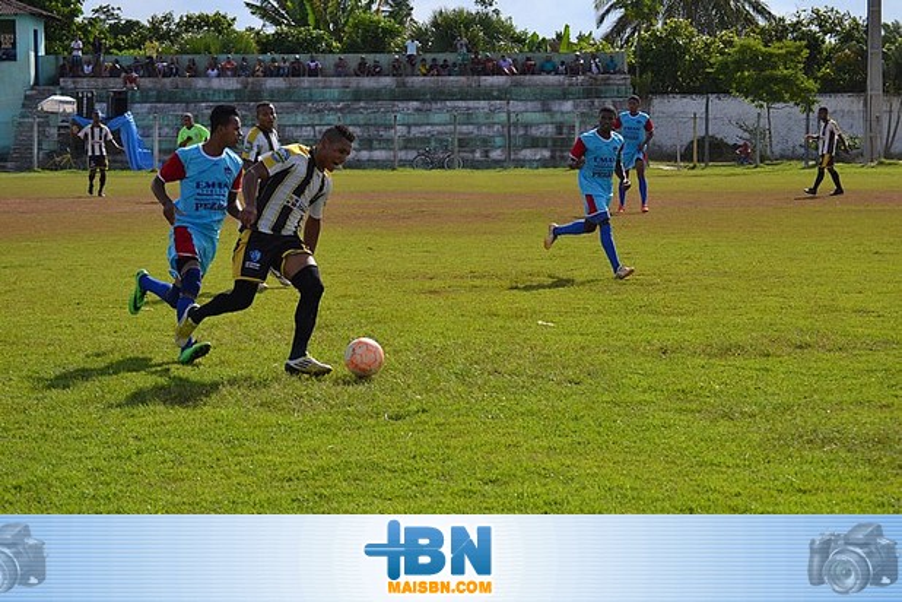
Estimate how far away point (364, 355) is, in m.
9.41
